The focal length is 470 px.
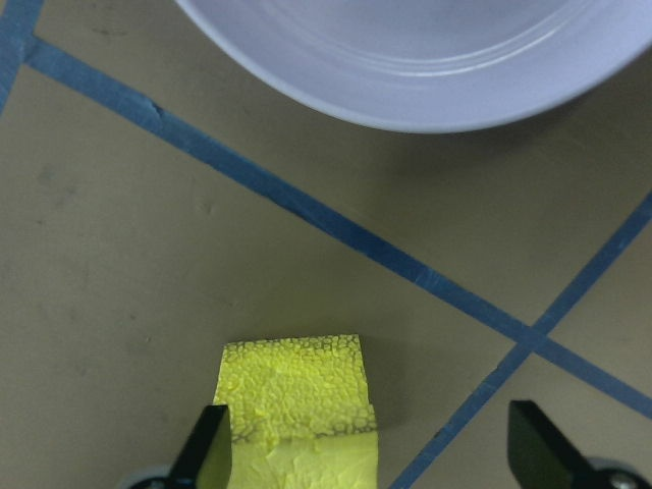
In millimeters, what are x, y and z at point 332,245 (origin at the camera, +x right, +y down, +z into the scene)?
(0, 1, 194)

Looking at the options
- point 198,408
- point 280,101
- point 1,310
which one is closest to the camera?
point 280,101

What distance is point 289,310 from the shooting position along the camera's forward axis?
0.204m

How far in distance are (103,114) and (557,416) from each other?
250 millimetres

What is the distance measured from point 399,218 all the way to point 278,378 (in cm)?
8.0

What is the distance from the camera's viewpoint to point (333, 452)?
0.159 meters

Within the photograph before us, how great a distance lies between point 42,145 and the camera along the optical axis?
170 mm

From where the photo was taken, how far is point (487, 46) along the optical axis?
16.2 centimetres

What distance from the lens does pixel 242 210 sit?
0.186 metres

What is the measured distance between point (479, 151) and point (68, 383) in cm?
20.2

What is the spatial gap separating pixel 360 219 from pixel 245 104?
0.063 meters

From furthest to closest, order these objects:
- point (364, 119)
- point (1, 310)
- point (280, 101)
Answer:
1. point (1, 310)
2. point (280, 101)
3. point (364, 119)

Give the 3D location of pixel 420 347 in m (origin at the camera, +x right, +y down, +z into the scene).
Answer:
(0.041, 0.049, 0.217)

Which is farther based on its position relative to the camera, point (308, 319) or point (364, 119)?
point (308, 319)

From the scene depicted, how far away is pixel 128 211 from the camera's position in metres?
0.182

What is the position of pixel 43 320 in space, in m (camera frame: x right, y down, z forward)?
(-0.121, 0.033, 0.197)

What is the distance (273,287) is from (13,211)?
0.103 m

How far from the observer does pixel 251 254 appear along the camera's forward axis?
7.60 inches

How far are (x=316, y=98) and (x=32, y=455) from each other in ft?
0.707

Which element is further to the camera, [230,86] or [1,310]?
[1,310]

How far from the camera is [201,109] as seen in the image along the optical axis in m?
0.170

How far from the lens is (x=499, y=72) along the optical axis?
0.526ft

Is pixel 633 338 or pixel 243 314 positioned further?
pixel 633 338
